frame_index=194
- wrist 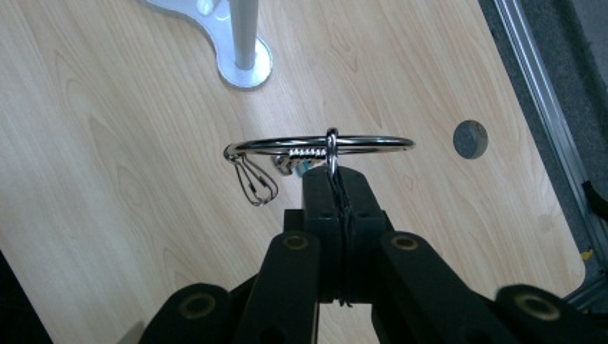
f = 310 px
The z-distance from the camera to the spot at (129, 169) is three hundred eighteen millimetres.
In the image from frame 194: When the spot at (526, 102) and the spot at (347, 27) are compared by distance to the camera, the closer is the spot at (347, 27).
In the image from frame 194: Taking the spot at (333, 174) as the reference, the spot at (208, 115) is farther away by two hundred twenty millimetres.
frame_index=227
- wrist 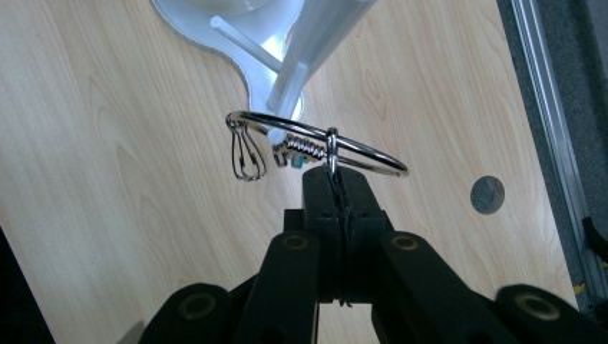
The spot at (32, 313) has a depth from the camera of three hundred fourteen millimetres.
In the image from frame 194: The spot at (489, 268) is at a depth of three hundred ninety-five millimetres.
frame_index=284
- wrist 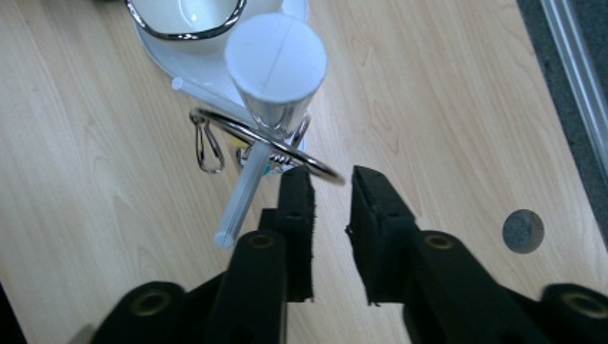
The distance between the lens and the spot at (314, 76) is sixty-one millimetres.
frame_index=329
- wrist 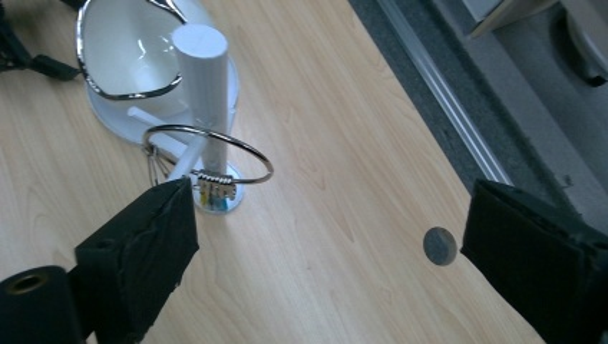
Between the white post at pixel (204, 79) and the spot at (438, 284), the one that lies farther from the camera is the spot at (438, 284).
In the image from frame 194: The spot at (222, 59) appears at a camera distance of three hundred twenty-seven millimetres.
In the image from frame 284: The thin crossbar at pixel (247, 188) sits ninety millimetres from the camera.
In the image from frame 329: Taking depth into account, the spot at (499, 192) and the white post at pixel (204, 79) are one hundred ten millimetres apart.
